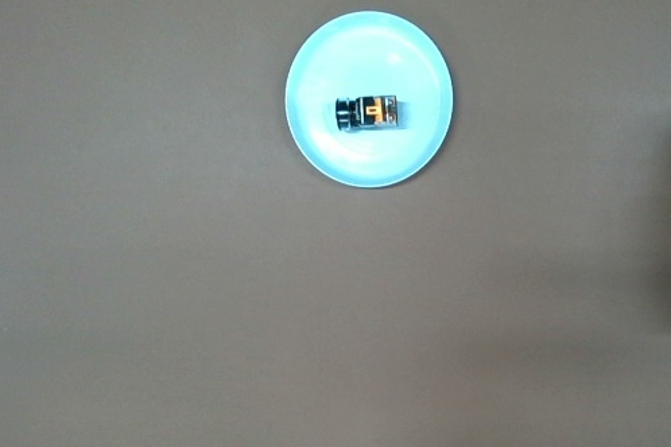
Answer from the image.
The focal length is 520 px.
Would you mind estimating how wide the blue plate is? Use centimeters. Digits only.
18.3
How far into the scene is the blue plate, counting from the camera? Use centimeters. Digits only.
57.2
